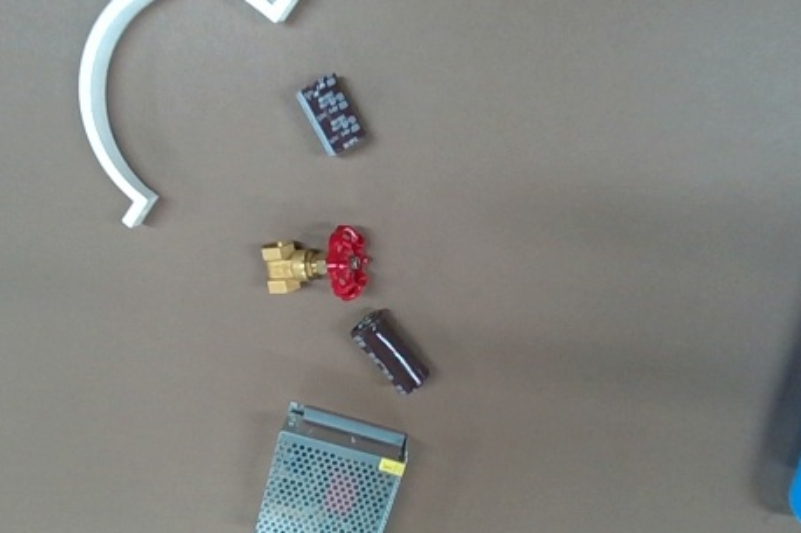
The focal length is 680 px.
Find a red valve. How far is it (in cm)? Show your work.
Pixel: (348, 257)
Edge pixels: (348, 226), (348, 299)
Span in pixels = 299 - 226 = 73 px
Physical span ≈ 5.1 cm
Distance = focal length * physical span / span in pixels = 680 * 5.1 / 73 = 47.5 cm
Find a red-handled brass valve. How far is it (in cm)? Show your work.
Pixel: (289, 264)
Edge pixels: (266, 263), (368, 263)
Span in pixels = 368 - 266 = 102 px
Physical span ≈ 7.2 cm
Distance = focal length * physical span / span in pixels = 680 * 7.2 / 102 = 48.0 cm
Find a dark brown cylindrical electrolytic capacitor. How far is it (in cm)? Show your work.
Pixel: (375, 334)
Edge pixels: (366, 317), (413, 389)
Span in pixels = sqrt((413 - 366)^2 + (389 - 317)^2) = 86 px
Physical span ≈ 6.3 cm
Distance = focal length * physical span / span in pixels = 680 * 6.3 / 86 = 49.8 cm
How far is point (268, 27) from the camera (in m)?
0.45
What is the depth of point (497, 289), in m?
0.50
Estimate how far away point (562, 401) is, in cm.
53.0
